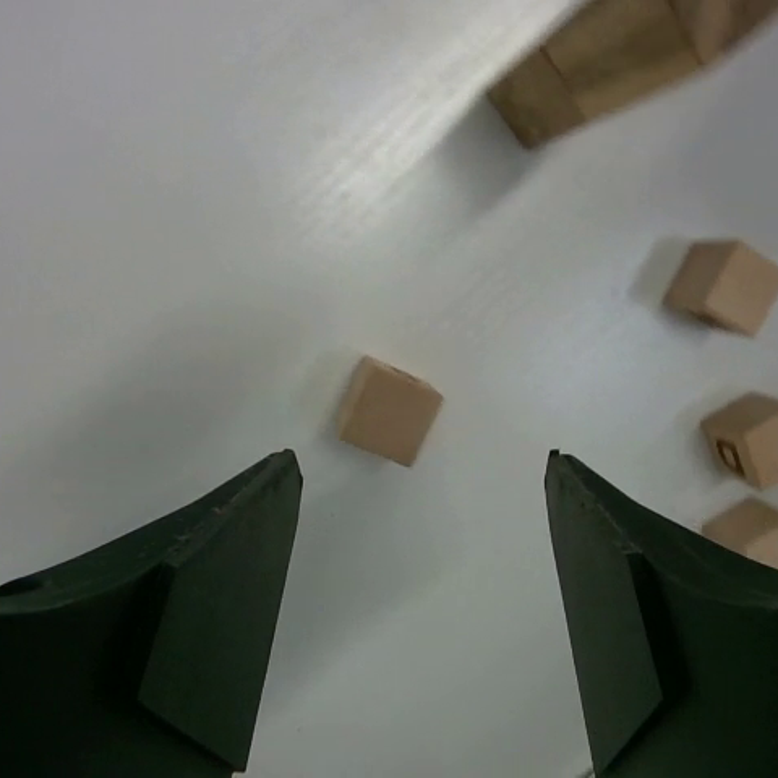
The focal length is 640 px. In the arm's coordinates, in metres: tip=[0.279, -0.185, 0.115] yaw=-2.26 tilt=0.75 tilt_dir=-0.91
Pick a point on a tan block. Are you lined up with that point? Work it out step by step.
Tan block: at (389, 409)
Where the gripper would land if lowered vertically: (383, 410)
Error right in the picture ≈ 0.003 m
Error up in the picture ≈ 0.000 m
Picture right, in the arm's axes = (cos(yaw), sin(yaw)) = (cos(-2.26), sin(-2.26)) = (-0.636, -0.772)
Picture up, in the arm's axes = (-sin(yaw), cos(yaw)) = (0.772, -0.636)
Move = error right × picture right + error up × picture up = 0.003 × (-0.636, -0.772) + 0.000 × (0.772, -0.636) = (-0.002, -0.002) m
Target = tip + move = (0.279, -0.185) + (-0.002, -0.002) = (0.277, -0.187) m
Distance to move = √((-0.002)² + (-0.002)²) = 0.003 m
Lined up (within 0.02 m)? 0.003 < 0.02, so yes
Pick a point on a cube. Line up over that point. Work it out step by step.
Cube: at (757, 436)
Where the gripper would land if lowered vertically: (383, 410)
Error right in the picture ≈ 0.159 m
Error up in the picture ≈ -0.020 m
Picture right, in the arm's axes = (cos(yaw), sin(yaw)) = (cos(-2.26), sin(-2.26)) = (-0.636, -0.772)
Picture up, in the arm's axes = (-sin(yaw), cos(yaw)) = (0.772, -0.636)
Move = error right × picture right + error up × picture up = 0.159 × (-0.636, -0.772) + (-0.020) × (0.772, -0.636) = (-0.117, -0.110) m
Target = tip + move = (0.279, -0.185) + (-0.117, -0.110) = (0.162, -0.295) m
Distance to move = √((-0.117)² + (-0.110)²) = 0.161 m
Lined up before the move (within 0.02 m)? 0.161 ≥ 0.02, so no
